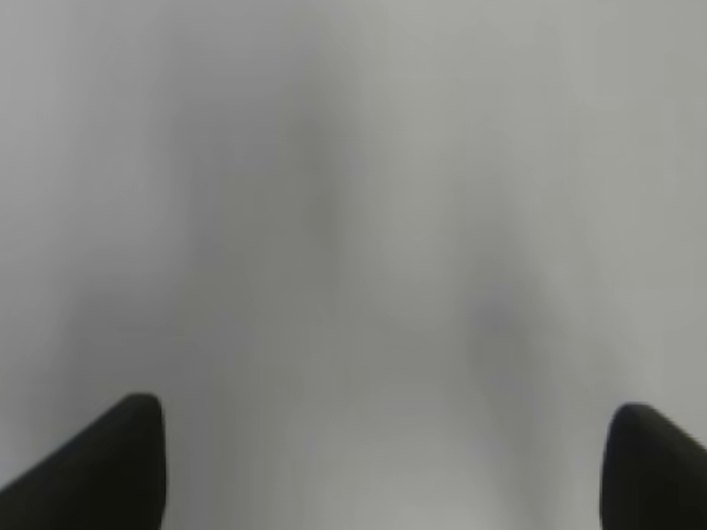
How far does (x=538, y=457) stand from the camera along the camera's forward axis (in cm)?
18.6

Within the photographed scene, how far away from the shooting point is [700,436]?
0.603 ft

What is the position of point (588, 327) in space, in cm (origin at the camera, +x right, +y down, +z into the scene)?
(6.1, 1.6, 19.1)

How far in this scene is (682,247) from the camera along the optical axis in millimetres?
194

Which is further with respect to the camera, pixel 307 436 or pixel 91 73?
pixel 91 73

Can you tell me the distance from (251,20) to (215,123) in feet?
0.113

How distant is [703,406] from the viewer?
185 millimetres

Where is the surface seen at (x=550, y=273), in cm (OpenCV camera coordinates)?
(5.3, 0.2, 19.5)

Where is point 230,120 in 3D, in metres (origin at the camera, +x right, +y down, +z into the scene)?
(-0.035, -0.042, 0.213)

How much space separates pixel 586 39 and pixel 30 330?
17.5cm

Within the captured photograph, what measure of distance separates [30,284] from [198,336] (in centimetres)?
5.0

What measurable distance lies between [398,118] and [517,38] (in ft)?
0.140

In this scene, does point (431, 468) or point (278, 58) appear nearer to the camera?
point (431, 468)

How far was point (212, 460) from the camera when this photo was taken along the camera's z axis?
19.3 centimetres

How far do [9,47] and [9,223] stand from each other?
0.183 ft

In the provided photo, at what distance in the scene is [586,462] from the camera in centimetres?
18.5

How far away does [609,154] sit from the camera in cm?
20.1

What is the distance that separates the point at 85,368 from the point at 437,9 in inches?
5.58

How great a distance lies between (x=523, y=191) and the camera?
20.1 cm

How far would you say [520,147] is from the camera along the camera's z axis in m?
0.203
